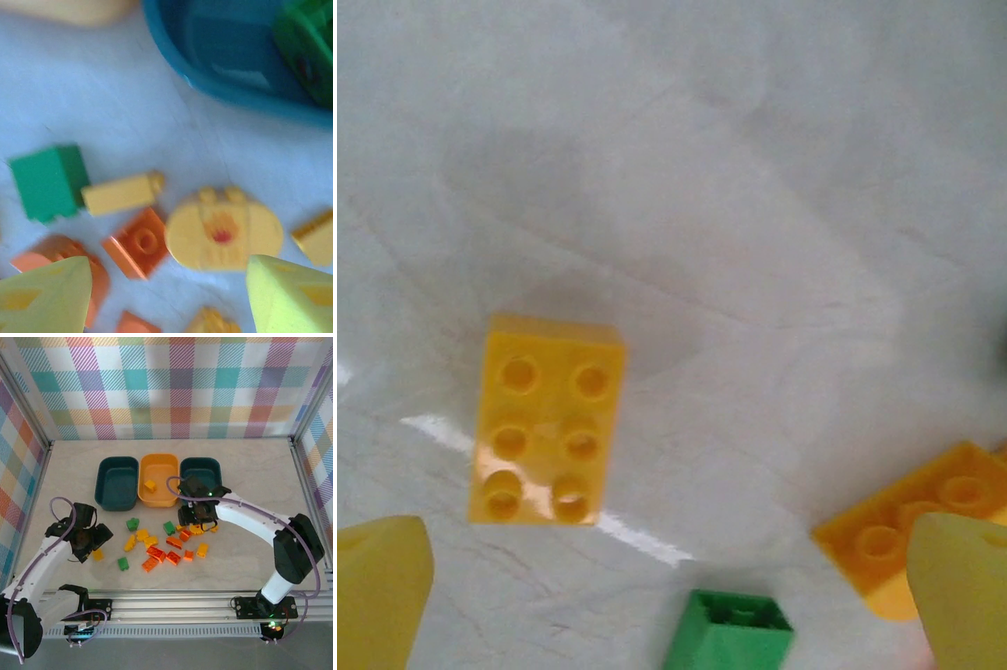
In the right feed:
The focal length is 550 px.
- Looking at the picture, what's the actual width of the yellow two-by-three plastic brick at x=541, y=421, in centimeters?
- 3 centimeters
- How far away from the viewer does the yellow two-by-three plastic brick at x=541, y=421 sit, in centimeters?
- 13 centimeters
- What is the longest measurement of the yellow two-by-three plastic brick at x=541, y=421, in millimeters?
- 49 millimeters
